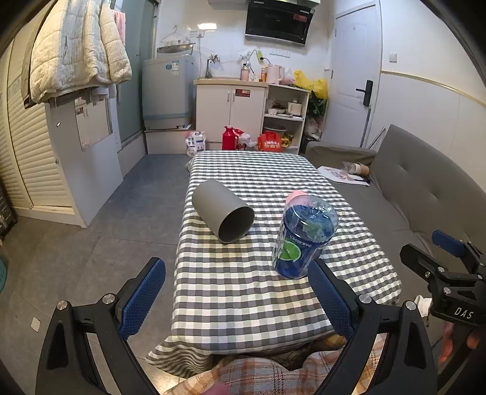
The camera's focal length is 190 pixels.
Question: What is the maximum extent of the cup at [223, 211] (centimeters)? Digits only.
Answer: 11.7

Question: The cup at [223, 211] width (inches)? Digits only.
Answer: 2.6

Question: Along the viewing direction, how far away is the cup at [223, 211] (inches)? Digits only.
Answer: 10.7

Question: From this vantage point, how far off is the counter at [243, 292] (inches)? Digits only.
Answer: 9.4

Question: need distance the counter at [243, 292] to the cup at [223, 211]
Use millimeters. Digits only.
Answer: 118

